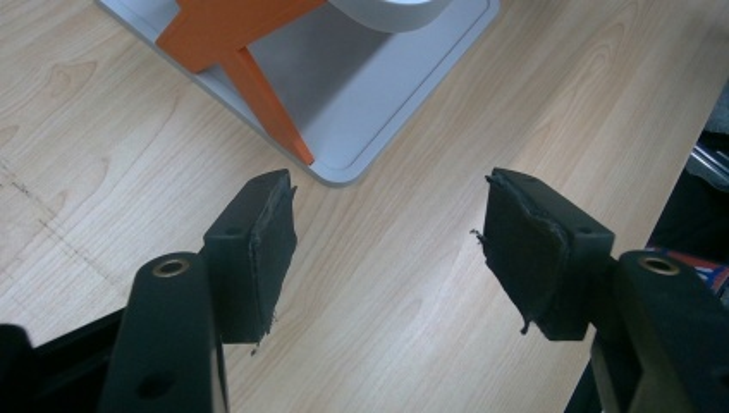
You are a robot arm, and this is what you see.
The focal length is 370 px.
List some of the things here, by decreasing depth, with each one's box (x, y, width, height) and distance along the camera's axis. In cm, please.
1. gray plastic tray: [96, 0, 403, 186], 29.2 cm
2. orange plastic stand: [156, 0, 169, 165], 20.6 cm

